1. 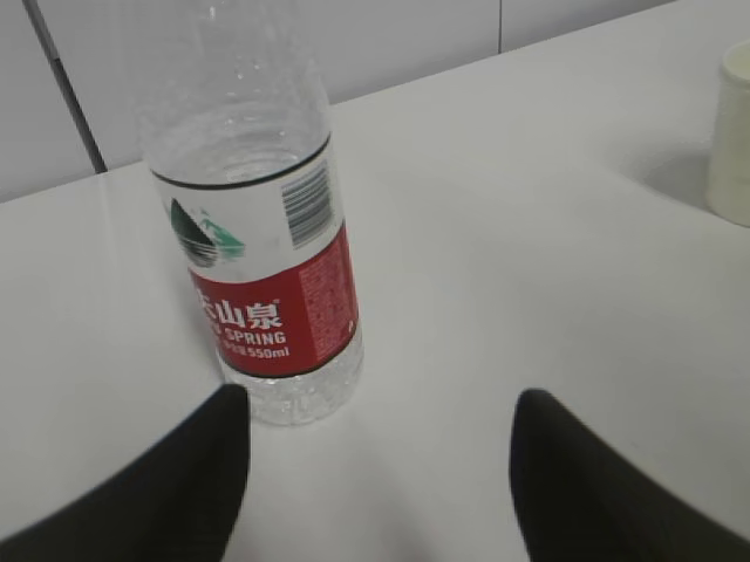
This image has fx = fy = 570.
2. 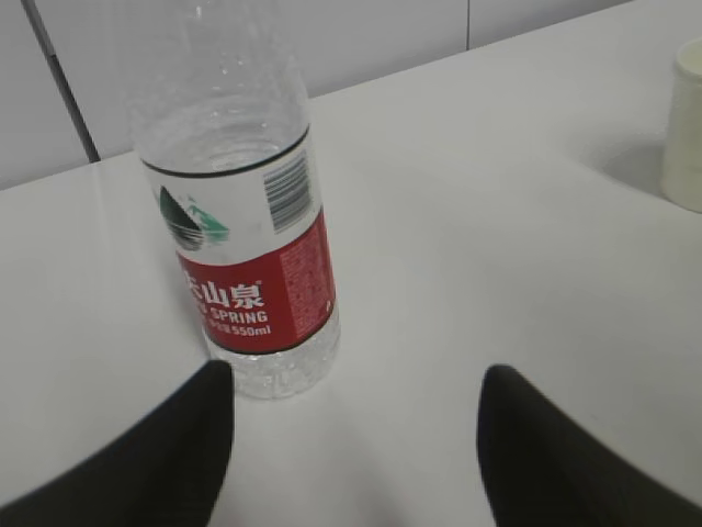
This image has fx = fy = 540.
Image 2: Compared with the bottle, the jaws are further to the right in the image.
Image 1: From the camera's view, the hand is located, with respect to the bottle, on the right.
